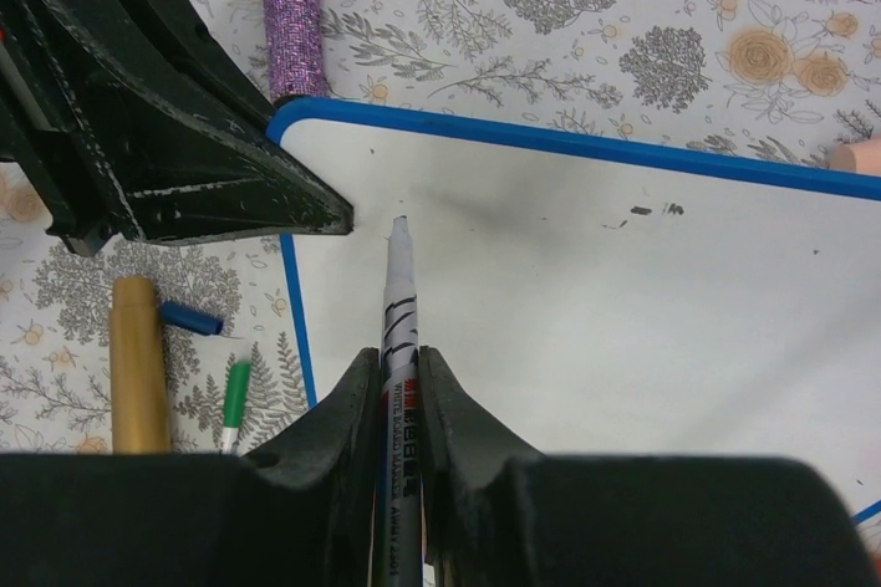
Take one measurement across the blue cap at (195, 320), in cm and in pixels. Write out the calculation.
Real size ≈ 4.6 cm
Edge pixels: (159, 309), (223, 330)
Size in pixels = √((223 - 159)² + (330 - 309)²) = 67 px
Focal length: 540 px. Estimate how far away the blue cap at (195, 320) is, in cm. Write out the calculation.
Distance from the camera = focal length · real size / size in pixels = 540 · 4.6 / 67 = 37.1 cm
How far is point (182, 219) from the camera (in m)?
0.209
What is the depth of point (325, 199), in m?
0.193
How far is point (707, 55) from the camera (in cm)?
35.9
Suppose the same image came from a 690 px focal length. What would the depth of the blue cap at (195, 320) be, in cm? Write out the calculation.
Distance from the camera = focal length · real size / size in pixels = 690 · 4.6 / 67 = 47.4 cm
